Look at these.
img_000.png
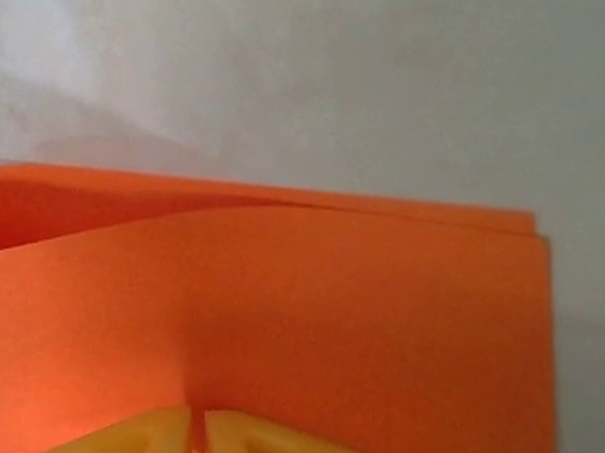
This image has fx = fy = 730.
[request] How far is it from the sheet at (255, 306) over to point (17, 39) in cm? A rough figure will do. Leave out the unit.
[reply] 5
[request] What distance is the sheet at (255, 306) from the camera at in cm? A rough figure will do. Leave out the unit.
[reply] 8
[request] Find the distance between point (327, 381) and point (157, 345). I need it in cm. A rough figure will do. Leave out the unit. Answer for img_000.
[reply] 2
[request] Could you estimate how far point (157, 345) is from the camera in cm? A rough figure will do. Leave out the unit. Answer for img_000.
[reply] 9
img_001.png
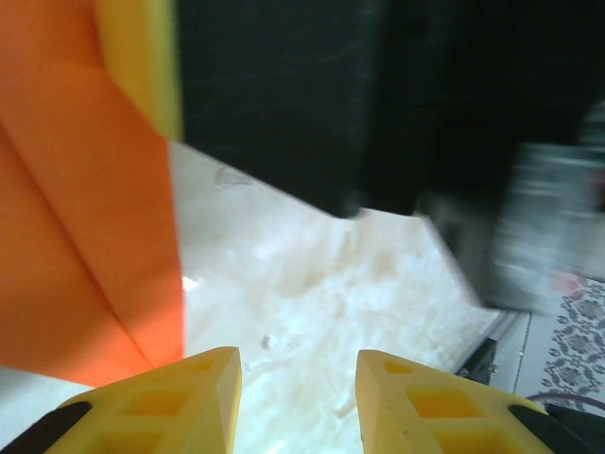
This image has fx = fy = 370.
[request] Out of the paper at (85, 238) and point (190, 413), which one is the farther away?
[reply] paper at (85, 238)
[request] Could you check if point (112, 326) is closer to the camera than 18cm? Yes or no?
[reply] Yes.
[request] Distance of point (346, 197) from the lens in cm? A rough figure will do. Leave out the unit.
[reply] 6
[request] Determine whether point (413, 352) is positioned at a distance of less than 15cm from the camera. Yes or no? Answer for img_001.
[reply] No.
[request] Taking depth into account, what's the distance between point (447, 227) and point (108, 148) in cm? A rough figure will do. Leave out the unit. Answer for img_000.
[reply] 4
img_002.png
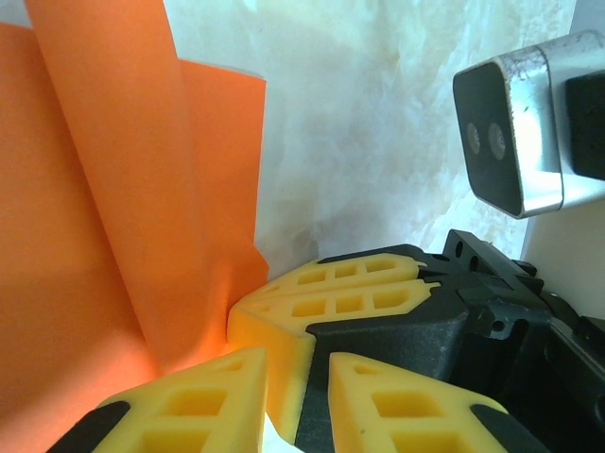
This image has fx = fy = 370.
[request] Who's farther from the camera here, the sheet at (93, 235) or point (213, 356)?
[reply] point (213, 356)
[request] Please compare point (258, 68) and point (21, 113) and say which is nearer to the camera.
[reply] point (21, 113)
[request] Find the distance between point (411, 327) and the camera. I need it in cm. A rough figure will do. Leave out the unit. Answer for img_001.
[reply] 25
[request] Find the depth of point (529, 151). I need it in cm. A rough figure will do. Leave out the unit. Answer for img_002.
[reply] 9
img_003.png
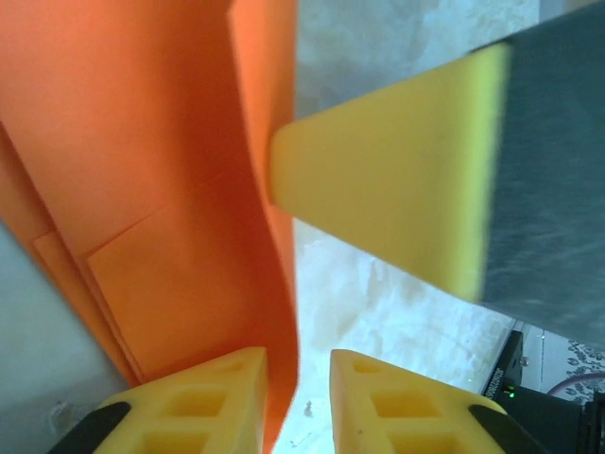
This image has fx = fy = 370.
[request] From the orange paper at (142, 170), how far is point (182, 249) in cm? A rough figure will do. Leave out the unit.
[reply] 2
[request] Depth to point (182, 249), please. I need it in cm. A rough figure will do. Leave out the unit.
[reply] 8
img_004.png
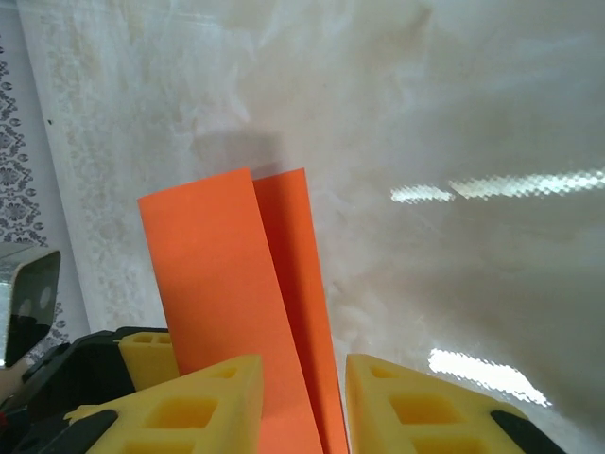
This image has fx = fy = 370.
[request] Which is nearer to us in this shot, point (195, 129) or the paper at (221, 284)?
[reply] paper at (221, 284)
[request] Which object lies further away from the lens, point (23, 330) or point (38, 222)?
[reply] point (38, 222)
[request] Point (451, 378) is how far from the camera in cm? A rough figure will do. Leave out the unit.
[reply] 10
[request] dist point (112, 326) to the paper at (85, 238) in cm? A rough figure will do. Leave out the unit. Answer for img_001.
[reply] 3
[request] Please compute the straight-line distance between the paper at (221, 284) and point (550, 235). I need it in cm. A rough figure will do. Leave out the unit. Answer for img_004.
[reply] 11
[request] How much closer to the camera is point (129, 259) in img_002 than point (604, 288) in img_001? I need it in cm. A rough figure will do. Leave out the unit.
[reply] 44
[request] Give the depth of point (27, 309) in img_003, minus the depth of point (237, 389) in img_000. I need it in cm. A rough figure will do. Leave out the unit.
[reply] -2
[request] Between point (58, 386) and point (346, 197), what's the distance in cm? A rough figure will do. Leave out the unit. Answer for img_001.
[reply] 9
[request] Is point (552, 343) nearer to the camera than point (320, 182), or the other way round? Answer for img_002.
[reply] point (552, 343)
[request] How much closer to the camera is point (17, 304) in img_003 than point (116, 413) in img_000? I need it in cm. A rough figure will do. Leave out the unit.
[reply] 3
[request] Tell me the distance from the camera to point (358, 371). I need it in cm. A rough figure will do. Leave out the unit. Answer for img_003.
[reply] 8
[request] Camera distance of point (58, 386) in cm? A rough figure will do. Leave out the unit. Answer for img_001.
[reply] 10
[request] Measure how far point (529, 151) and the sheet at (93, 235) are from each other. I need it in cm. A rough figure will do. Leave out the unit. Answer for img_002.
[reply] 10
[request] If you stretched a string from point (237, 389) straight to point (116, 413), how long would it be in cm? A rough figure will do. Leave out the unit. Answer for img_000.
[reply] 2
